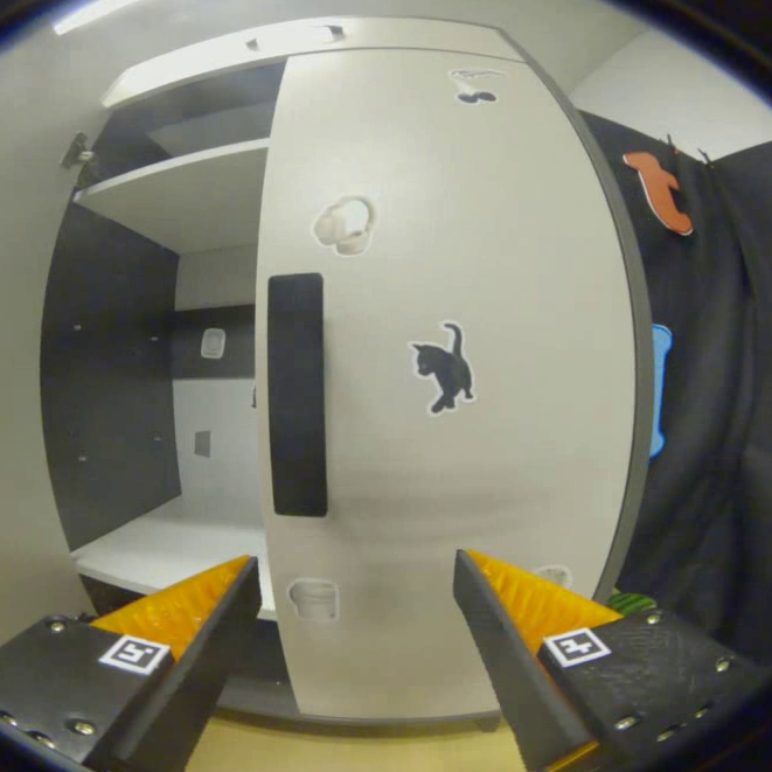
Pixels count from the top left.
What's the minimum gripper opening that fits around the black handle seen at 297,394? Give it in inches. Just the number.
1.2
Can you estimate how far the black handle seen at 297,394 is from the black cat sticker seen at 444,367? Give it in inches. Just the number.
3.4
